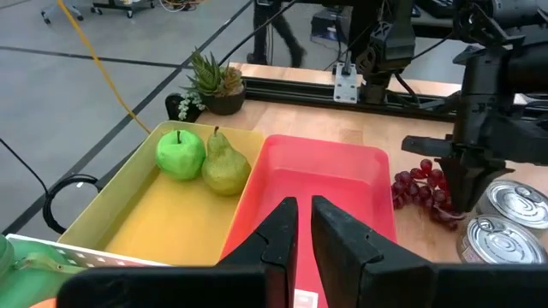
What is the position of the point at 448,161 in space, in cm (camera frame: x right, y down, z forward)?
(22.0, 0.6, 35.2)

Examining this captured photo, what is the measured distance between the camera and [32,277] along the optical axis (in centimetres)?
19.7

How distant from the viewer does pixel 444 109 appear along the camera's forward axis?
55.9 centimetres

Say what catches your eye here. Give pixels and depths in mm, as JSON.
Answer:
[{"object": "green apple", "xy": [181, 154], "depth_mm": 414}, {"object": "yellow plastic tray", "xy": [163, 213], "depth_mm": 408}, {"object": "green pear", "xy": [224, 168], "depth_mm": 401}]

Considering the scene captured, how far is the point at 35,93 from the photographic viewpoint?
2.304m

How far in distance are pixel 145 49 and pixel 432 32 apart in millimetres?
2921

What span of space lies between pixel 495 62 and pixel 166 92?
7.671ft

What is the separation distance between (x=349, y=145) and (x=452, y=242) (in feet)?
0.626

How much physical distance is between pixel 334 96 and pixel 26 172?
1951 mm

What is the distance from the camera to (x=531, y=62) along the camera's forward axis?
0.278 meters

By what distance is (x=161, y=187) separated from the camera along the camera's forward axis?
0.444 metres

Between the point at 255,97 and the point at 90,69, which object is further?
the point at 90,69

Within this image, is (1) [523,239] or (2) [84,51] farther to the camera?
(2) [84,51]

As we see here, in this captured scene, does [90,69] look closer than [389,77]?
No

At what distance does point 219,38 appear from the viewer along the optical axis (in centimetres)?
308.9

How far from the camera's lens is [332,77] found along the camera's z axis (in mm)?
696

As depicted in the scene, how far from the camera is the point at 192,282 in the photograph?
1.37 inches

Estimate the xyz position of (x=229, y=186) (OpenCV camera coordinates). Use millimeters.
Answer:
(-68, 43, 408)
